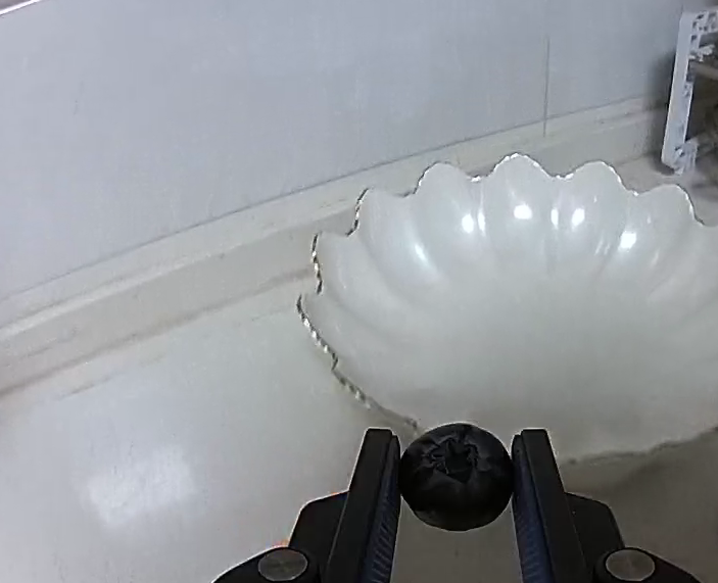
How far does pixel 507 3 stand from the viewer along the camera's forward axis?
455mm

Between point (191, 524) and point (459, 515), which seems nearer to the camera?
point (459, 515)

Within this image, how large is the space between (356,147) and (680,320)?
26.6 cm

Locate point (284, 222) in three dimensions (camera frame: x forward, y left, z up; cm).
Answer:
(46.4, 5.6, 5.1)

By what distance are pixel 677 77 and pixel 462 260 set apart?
0.28 m

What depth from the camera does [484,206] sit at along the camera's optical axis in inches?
17.87

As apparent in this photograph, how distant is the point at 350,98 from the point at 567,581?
1.362 ft

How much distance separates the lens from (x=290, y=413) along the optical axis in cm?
37.6

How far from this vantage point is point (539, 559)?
79 millimetres

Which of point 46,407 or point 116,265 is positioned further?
point 116,265

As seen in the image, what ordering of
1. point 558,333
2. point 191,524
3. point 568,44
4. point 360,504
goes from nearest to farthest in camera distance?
point 360,504 → point 191,524 → point 558,333 → point 568,44

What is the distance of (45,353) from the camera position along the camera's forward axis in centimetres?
41.6

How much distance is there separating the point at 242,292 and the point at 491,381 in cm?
20.2

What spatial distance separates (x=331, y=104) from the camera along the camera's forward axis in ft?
1.45

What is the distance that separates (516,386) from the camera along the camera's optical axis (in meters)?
0.36

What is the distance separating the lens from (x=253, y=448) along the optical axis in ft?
1.16

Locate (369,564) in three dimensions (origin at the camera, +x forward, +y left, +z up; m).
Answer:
(0.080, -0.001, -0.037)

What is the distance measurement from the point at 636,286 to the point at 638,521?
18.3 centimetres

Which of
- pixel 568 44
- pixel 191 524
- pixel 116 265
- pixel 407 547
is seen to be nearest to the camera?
pixel 407 547

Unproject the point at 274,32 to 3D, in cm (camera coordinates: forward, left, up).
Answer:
(39.2, 6.1, 17.1)

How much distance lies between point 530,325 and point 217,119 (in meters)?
0.25

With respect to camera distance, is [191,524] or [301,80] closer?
[191,524]

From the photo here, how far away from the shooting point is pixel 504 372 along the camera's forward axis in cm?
37.0
